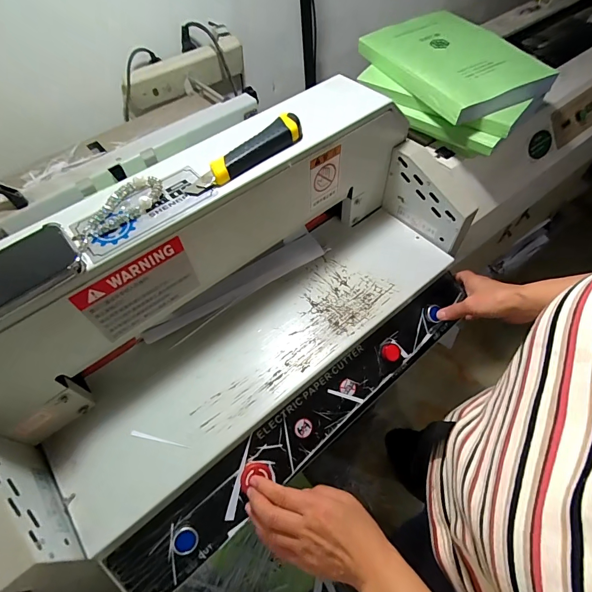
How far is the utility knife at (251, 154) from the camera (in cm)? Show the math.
Opposite edges: (187, 195), (299, 119)
Real span parallel to the image plane ≈ 15.6 cm
Apparent span = √((299 − 187)² + (195 − 119)²) = 135 px
Focal length ≈ 360 px
Depth = focal length × real span ÷ apparent span = 360 × 15.6 ÷ 135 = 41.6 cm
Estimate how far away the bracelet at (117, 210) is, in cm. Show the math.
Opposite edges: (73, 241), (161, 181)
Real span parallel to the image plane ≈ 10.9 cm
Apparent span = √((161 − 73)² + (241 − 181)²) = 107 px
Depth = focal length × real span ÷ apparent span = 360 × 10.9 ÷ 107 = 36.7 cm
